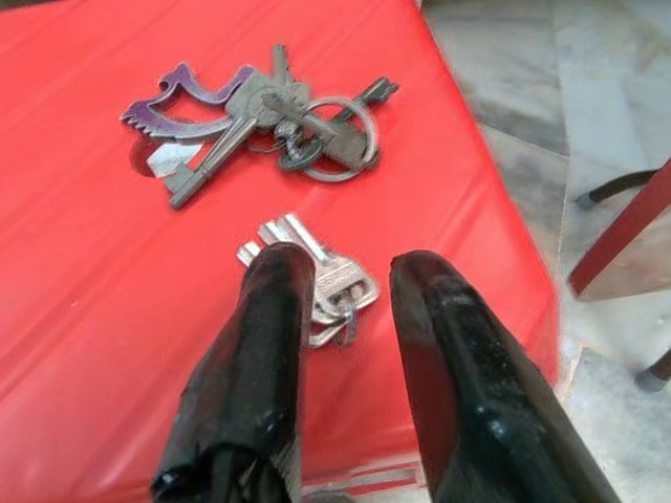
Range to point [488, 276]?
0.140 m.
Range to point [47, 24]?
0.231 m.
Range to point [575, 190]?
0.675 m.
